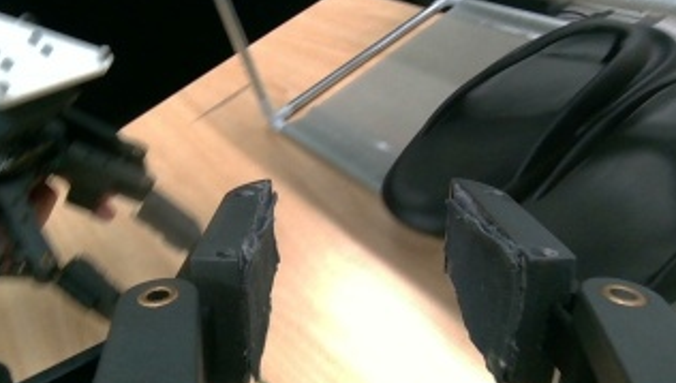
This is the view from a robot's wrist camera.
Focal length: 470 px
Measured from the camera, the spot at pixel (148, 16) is 84.7 centimeters away.
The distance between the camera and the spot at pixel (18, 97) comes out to 19.5 centimeters.
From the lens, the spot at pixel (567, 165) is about 29.6 centimeters away.
